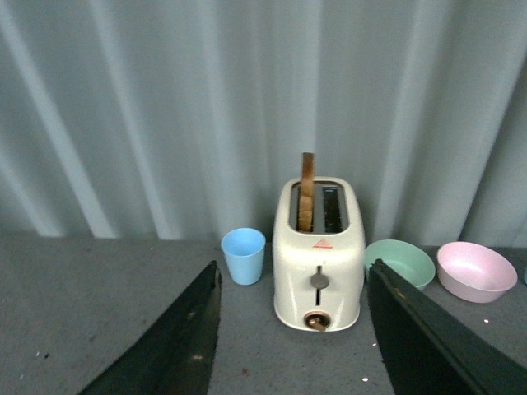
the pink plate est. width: 13 centimetres
